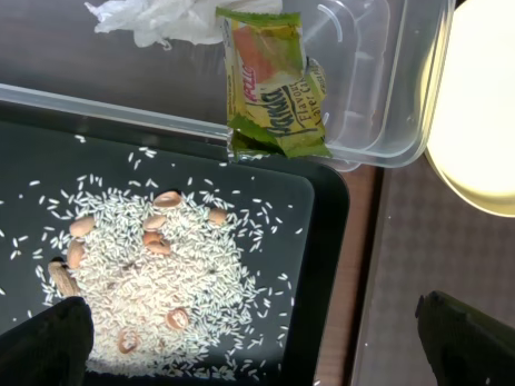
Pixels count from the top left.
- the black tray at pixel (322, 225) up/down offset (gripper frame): 7.4 centimeters down
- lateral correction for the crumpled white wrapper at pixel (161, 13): 5.3 centimeters to the left
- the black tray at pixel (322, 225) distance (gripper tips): 18.5 centimeters
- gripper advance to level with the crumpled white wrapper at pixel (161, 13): 16.4 centimeters
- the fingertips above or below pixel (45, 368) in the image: above
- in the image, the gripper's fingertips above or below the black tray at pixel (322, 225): below
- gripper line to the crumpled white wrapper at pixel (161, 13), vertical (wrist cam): 7.0 centimeters up
